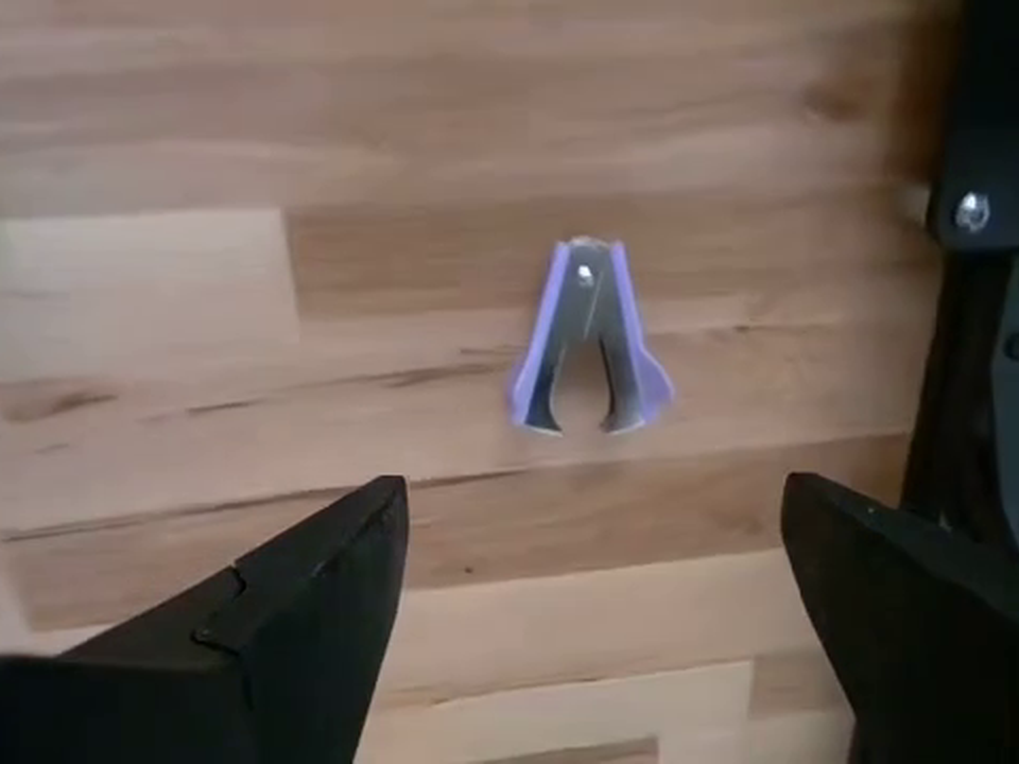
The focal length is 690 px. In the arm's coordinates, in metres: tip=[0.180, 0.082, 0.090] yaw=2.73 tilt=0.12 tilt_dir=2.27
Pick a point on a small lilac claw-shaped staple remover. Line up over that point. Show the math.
Small lilac claw-shaped staple remover: pixel (586, 310)
Going straight down, the gripper lands at: (541, 309)
Gap right in the picture ≈ 0.014 m
Gap up in the picture ≈ -0.002 m
Picture right, in the arm's axes = (cos(yaw), sin(yaw)) = (cos(2.73), sin(2.73)) = (-0.916, 0.400)
Picture up, in the arm's axes = (-sin(yaw), cos(yaw)) = (-0.400, -0.916)
Move = gap right × picture right + gap up × picture up = 0.014 × (-0.916, 0.400) + (-0.002) × (-0.400, -0.916) = (-0.012, 0.007) m
New position = tip + move = (0.180, 0.082) + (-0.012, 0.007) = (0.168, 0.089) m
Distance to move = √((-0.012)² + 0.007²) = 0.014 m
Lined up before moving (within 0.02 m)? 0.014 < 0.02, so yes
